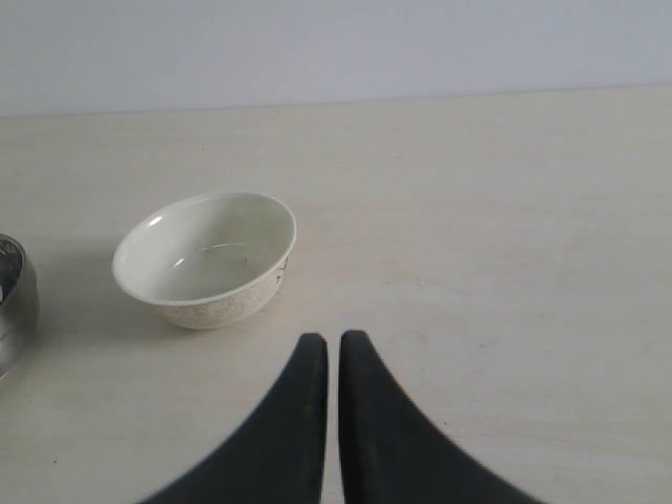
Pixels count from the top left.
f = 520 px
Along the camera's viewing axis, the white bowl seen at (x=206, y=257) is 41.4 cm out.
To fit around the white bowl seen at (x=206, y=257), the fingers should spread 11.7 cm.
